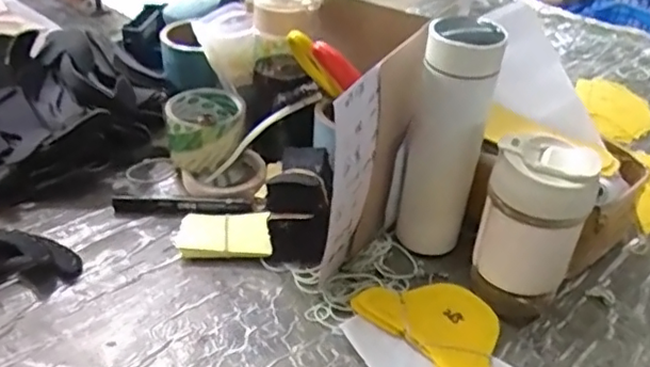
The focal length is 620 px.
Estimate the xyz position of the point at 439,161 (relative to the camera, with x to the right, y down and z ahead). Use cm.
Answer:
(10.4, -2.0, 56.5)

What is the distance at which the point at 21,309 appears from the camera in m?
0.538

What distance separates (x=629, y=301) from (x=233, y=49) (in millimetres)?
482

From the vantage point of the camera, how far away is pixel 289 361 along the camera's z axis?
517mm

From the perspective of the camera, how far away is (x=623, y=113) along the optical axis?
84.9cm

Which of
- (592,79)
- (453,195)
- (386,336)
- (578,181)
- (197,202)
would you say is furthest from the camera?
(592,79)

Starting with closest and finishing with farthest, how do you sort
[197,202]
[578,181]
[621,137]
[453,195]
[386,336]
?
[578,181]
[386,336]
[453,195]
[197,202]
[621,137]

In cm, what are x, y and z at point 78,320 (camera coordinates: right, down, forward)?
(-21.3, 11.8, 53.8)

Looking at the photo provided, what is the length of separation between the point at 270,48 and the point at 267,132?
3.74 inches

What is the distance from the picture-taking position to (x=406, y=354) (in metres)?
0.523

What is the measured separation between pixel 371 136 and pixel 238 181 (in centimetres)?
23.2

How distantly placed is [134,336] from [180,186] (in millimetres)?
210

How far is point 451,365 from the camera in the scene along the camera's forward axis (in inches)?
20.03

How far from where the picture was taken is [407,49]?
20.58 inches

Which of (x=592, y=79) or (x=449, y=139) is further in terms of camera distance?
(x=592, y=79)

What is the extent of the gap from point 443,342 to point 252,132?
302mm

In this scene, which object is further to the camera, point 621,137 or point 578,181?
point 621,137

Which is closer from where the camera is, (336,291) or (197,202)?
(336,291)

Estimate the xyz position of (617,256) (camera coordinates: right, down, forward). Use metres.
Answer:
(0.298, 0.074, 0.637)

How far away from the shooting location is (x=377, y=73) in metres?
0.502

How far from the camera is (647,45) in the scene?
101.1cm

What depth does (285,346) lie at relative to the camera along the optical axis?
52.8cm

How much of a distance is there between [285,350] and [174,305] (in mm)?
111
